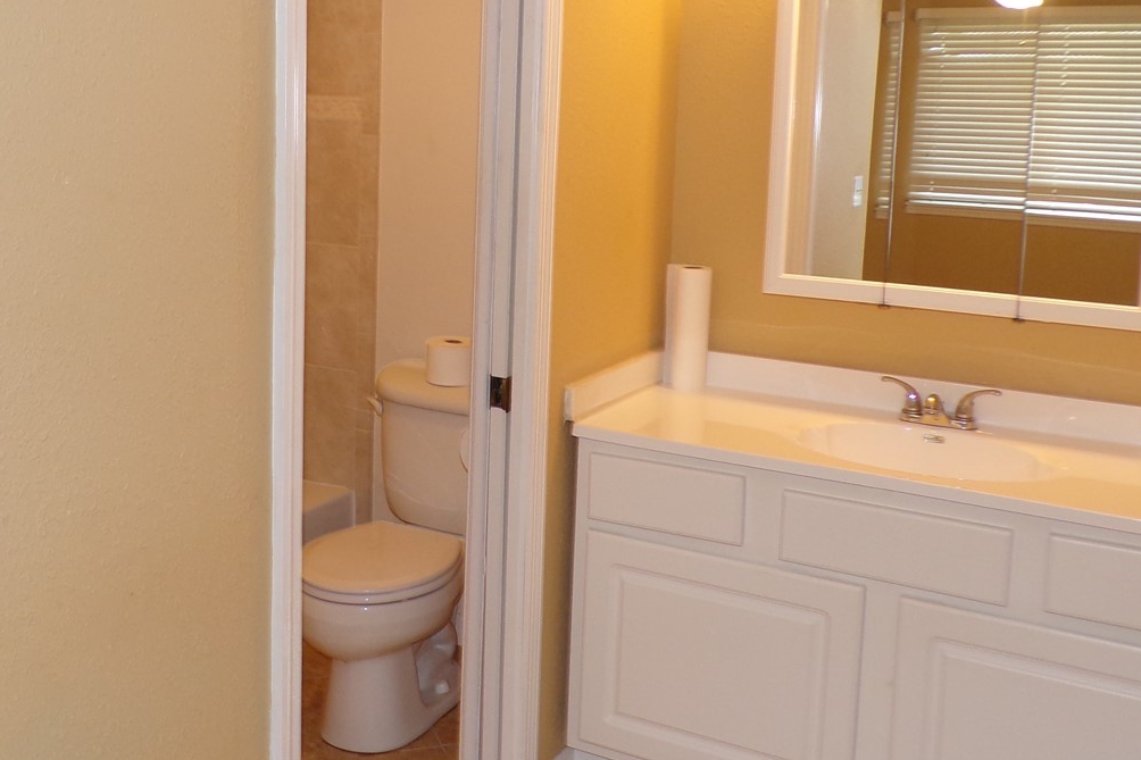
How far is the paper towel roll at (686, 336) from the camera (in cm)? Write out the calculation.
Edge pixels: (690, 265), (683, 392)
Actual size ≈ 29.1 cm
Size in the image = √((690 − 683)² + (392 − 265)²) = 127 px
Focal length ≈ 1260 px
Depth = focal length × actual size / size in the image = 1260 × 29.1 / 127 = 288.7 cm
